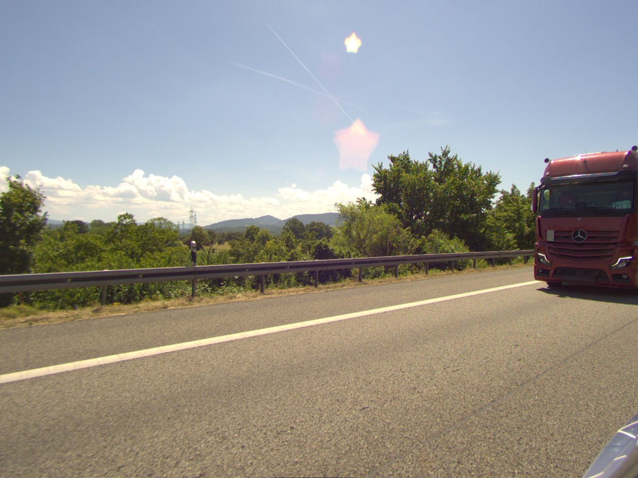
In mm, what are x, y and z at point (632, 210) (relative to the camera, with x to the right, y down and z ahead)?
(8033, -692, 10271)

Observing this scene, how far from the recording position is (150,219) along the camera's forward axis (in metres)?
13.5

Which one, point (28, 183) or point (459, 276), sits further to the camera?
point (459, 276)

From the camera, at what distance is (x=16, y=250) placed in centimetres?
1026

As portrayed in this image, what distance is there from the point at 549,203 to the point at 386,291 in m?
5.74

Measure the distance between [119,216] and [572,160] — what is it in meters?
14.2

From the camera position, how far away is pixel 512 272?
16.2 meters

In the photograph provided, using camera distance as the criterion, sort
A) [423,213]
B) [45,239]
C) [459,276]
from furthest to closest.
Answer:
[423,213] > [459,276] > [45,239]

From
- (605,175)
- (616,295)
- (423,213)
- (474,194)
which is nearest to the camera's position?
(616,295)

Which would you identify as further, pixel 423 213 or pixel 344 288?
pixel 423 213

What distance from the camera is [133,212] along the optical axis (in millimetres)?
13392

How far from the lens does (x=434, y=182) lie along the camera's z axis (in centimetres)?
2598

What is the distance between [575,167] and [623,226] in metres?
1.99

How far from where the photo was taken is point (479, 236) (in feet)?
93.0

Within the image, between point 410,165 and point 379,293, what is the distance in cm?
2175

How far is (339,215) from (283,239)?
4049mm

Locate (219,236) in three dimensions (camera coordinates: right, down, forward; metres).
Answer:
(-3.59, -0.10, 14.19)

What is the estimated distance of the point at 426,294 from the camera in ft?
33.2

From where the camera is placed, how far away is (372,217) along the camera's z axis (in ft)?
66.8

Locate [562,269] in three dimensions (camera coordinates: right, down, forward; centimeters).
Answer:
(696, 84, 1146)

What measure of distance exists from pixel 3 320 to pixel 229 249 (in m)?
8.95

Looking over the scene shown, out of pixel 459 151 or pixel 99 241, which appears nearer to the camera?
pixel 99 241

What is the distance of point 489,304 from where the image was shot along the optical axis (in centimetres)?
879
